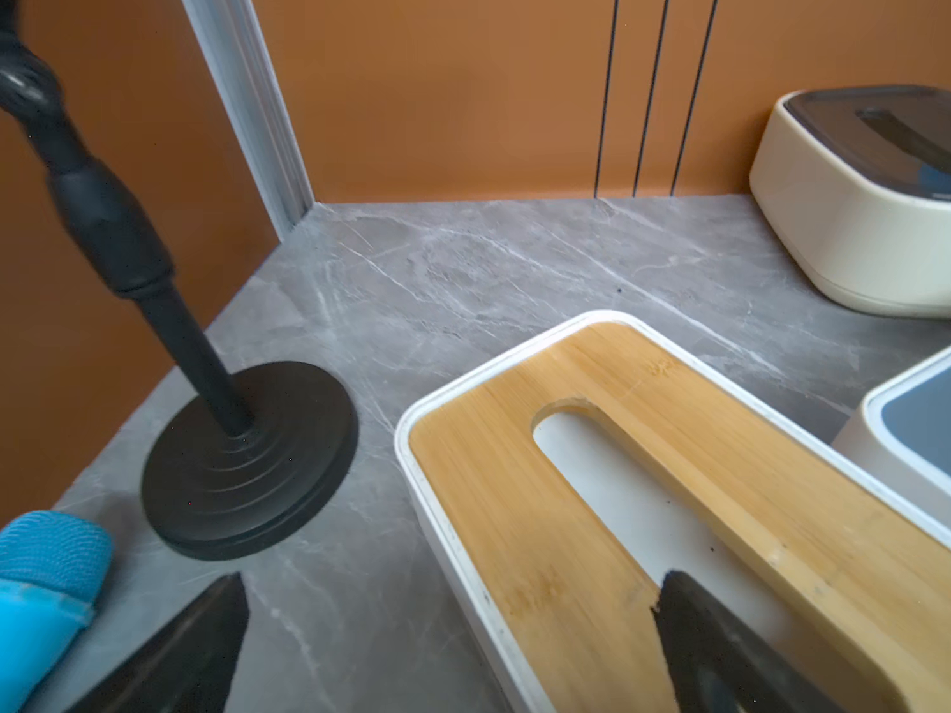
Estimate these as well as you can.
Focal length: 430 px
In the gripper's forward direction, the gap from the tips to the wood-lidded box at x=486, y=474 measures 6 cm.
To line the gripper up with the wood-lidded box at x=486, y=474, it needs to move 1 cm right.
